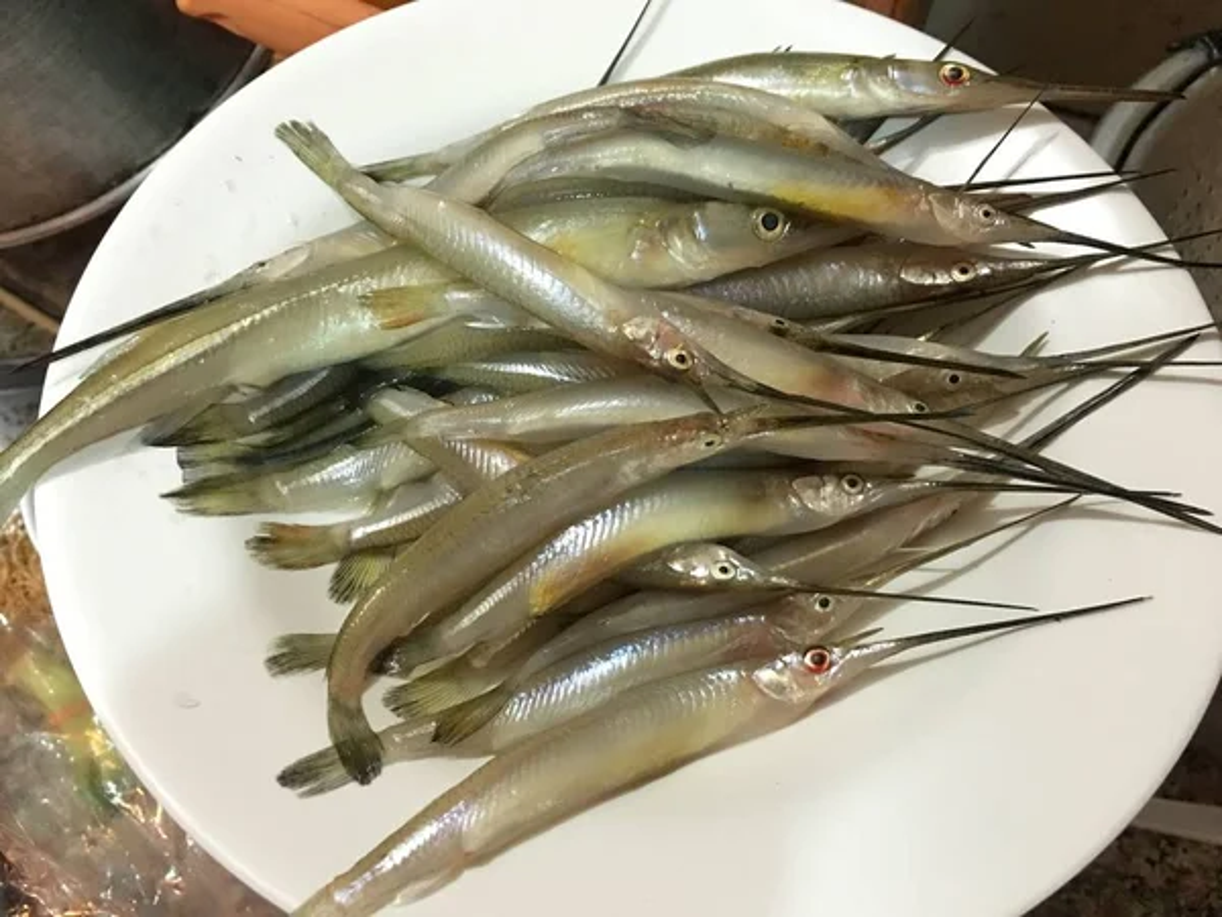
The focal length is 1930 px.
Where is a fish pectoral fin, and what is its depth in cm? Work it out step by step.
Pixel: (404, 304)
Opposite edges: (363, 308), (445, 298)
Size in pixels = √((445 − 363)² + (308 − 298)²) = 83 px
Real size ≈ 1.9 cm
Distance = focal length × real size ÷ size in pixels = 1930 × 1.9 ÷ 83 = 44.2 cm
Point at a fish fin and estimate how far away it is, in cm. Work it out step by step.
Pixel: (218, 496)
Opposite edges: (165, 498), (259, 496)
Size in pixels = √((259 − 165)² + (498 − 496)²) = 94 px
Real size ≈ 2.2 cm
Distance = focal length × real size ÷ size in pixels = 1930 × 2.2 ÷ 94 = 45.2 cm
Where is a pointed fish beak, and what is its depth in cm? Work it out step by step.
Pixel: (939, 636)
Opposite edges: (842, 657), (1147, 600)
Size in pixels = √((1147 − 842)² + (657 − 600)²) = 310 px
Real size ≈ 6.7 cm
Distance = focal length × real size ÷ size in pixels = 1930 × 6.7 ÷ 310 = 41.7 cm
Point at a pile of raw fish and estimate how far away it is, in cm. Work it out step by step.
Pixel: (620, 420)
Opposite edges: (1, 502), (1157, 249)
Size in pixels = √((1157 − 1)² + (502 − 249)²) = 1183 px
Real size ≈ 26.8 cm
Distance = focal length × real size ÷ size in pixels = 1930 × 26.8 ÷ 1183 = 43.7 cm
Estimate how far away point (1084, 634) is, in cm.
40.8
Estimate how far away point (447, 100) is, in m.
0.492
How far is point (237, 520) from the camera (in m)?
0.450
